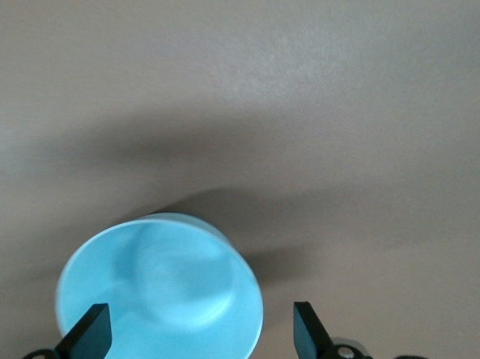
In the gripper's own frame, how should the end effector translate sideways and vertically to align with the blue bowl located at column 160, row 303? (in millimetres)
34 millimetres to the left, 26 millimetres down
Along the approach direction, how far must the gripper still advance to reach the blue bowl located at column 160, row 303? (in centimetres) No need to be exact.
6 centimetres
